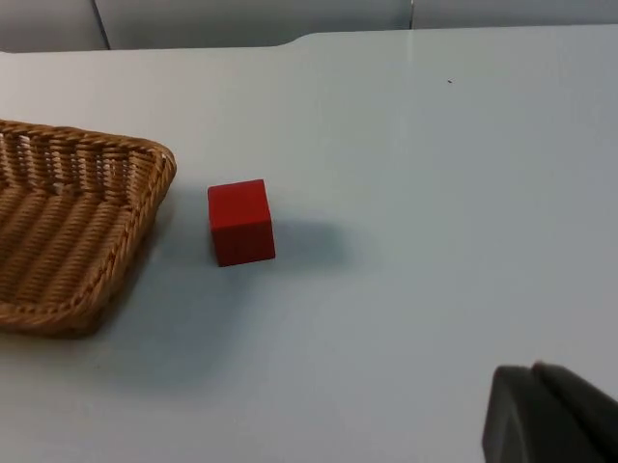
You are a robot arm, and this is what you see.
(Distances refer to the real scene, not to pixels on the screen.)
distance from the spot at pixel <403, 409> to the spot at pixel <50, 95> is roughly 21 inches
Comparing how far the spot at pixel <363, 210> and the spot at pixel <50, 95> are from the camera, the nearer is the spot at pixel <363, 210>.
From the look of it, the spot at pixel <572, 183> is 22 inches from the camera.
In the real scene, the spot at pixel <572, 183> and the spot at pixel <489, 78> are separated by 7 inches, point to point.
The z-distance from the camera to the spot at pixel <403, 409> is 16 inches.
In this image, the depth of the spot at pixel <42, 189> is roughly 22 inches.
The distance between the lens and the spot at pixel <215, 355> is 17 inches.
